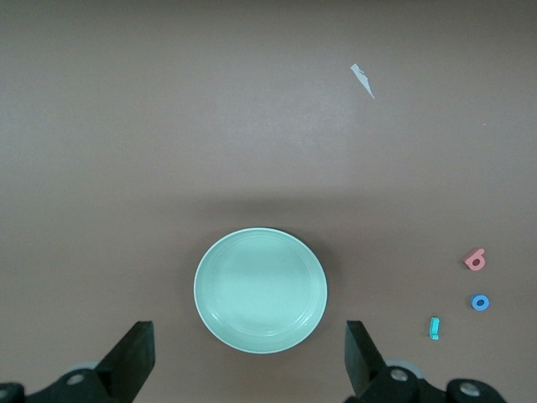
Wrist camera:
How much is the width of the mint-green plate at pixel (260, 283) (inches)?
Roughly 7.7 inches.
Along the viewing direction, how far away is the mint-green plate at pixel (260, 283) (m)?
Roughly 0.499 metres.
